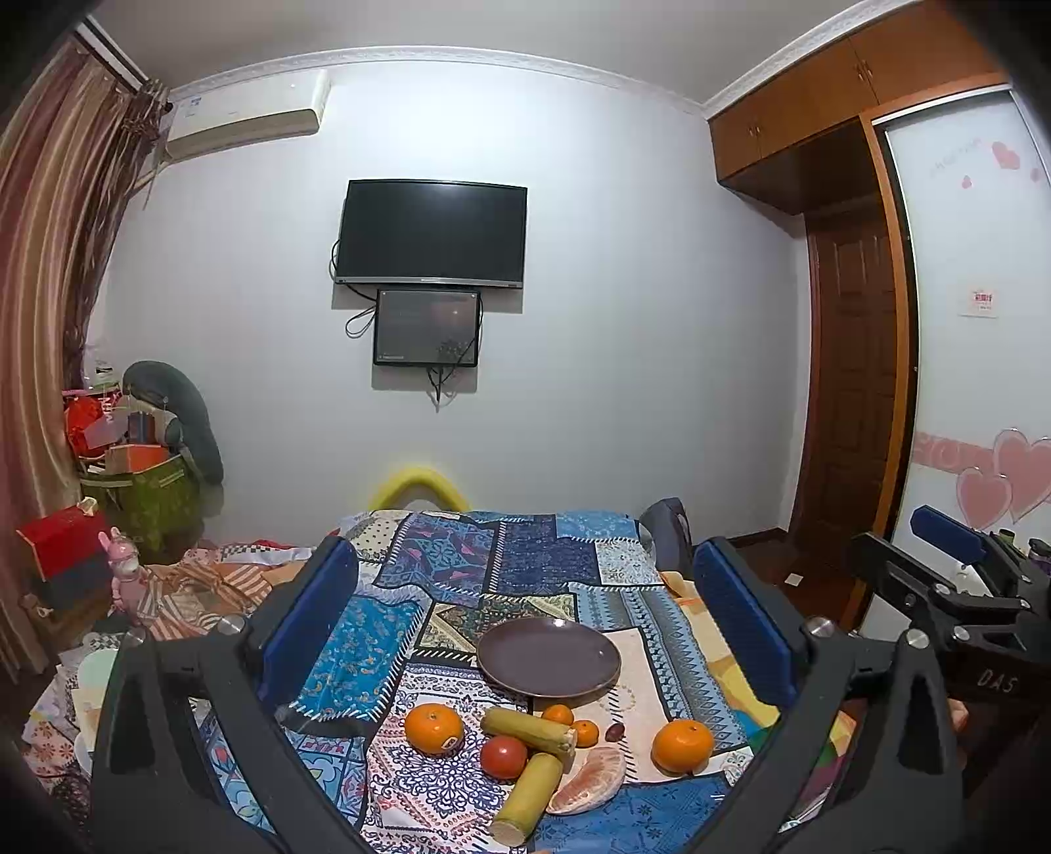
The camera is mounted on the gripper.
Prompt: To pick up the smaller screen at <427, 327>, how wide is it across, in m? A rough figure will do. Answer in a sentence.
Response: That'd be about 0.39 meters.

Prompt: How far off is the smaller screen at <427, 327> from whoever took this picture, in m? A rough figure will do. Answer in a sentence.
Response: It's 1.44 meters away.

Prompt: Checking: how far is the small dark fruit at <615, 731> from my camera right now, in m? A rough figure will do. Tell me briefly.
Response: Roughly 0.35 meters from the viewpoint.

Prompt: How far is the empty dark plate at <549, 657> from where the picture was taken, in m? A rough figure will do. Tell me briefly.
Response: About 0.50 meters from the camera.

